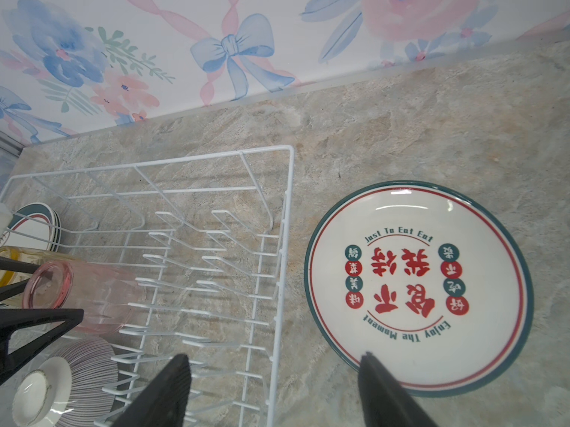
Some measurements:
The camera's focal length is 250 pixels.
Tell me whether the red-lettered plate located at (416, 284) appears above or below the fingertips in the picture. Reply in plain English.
The red-lettered plate located at (416, 284) appears above the fingertips in the picture.

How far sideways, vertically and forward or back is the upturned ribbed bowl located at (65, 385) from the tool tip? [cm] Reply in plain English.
Expressed in the hand's own frame, the displacement to the upturned ribbed bowl located at (65, 385) is 22.6 cm to the left, 18.5 cm down and 11.4 cm forward.

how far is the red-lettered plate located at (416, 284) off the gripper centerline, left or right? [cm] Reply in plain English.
The left-right offset of the red-lettered plate located at (416, 284) with respect to the end effector is 15.1 cm to the right.

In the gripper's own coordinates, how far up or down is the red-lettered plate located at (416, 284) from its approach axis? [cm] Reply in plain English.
In the gripper's own frame, the vertical correction needed to align with the red-lettered plate located at (416, 284) is 8.2 cm down.

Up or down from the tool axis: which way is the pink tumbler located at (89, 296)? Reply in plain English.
In the gripper frame, the vertical direction toward the pink tumbler located at (89, 296) is down.

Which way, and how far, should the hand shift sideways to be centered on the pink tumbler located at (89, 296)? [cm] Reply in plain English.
The left/right gap between the gripper fingers and the pink tumbler located at (89, 296) measures 21.1 cm to the left.

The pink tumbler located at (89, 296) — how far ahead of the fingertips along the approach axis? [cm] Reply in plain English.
Only counting the approach direction, the pink tumbler located at (89, 296) is forward of the fingertip plane by 16.7 cm.

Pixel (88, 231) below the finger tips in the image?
No.

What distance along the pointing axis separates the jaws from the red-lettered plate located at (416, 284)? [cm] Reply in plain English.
Along the tool axis, the red-lettered plate located at (416, 284) sits beyond the tool tip by 14.5 cm.

